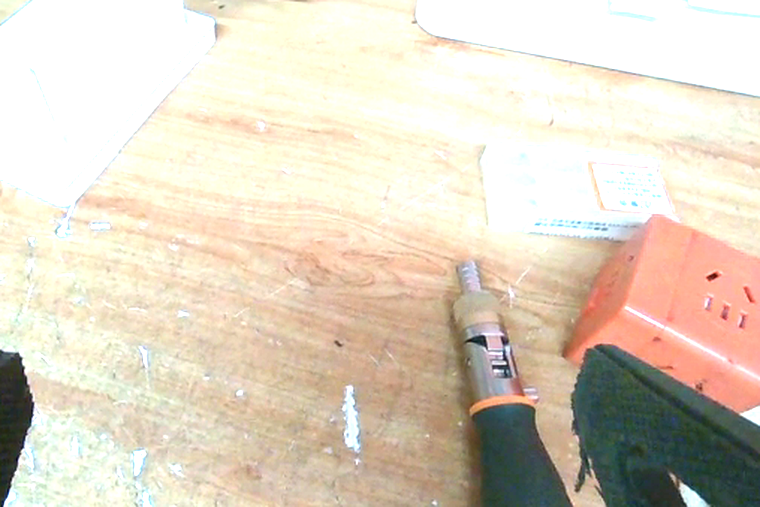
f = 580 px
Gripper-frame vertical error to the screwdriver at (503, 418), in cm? down 12.1 centimeters
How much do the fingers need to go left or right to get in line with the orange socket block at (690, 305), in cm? right 15.3 centimeters
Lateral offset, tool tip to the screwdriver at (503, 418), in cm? right 8.1 centimeters
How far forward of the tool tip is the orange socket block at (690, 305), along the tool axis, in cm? approximately 11.2 centimeters
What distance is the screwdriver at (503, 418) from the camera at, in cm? approximately 23.4 centimeters
